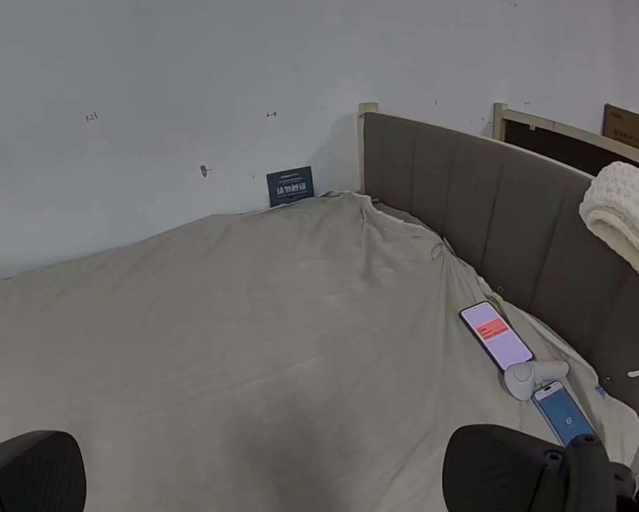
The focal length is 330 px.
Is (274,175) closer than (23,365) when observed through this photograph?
No

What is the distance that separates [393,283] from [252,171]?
70.1 cm

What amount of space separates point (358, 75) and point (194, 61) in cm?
60.4

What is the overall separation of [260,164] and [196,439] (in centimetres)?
96.2

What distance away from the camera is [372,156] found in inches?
44.30

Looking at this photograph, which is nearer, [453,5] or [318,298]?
[318,298]

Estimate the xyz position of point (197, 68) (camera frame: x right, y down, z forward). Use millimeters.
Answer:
(-379, -624, 924)

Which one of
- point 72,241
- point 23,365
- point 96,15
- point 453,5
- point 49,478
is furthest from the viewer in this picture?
point 453,5

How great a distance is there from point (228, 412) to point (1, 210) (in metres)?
1.15

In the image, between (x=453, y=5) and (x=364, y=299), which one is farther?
(x=453, y=5)

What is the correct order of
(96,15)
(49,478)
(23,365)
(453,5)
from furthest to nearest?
(453,5) → (96,15) → (23,365) → (49,478)

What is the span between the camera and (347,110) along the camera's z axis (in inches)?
47.06

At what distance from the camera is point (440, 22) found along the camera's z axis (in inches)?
45.13

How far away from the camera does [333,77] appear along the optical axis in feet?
3.65

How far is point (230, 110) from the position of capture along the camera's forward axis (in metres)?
1.03

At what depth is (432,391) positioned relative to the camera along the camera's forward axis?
494 millimetres

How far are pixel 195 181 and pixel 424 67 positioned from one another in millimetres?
1050

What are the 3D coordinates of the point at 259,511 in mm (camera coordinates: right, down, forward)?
(-65, 332, 339)

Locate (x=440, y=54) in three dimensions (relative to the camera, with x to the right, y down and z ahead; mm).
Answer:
(552, -864, 1220)

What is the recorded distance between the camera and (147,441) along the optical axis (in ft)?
1.34

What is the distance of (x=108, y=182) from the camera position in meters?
0.96

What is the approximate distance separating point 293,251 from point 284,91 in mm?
603

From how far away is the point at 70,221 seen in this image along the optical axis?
950mm
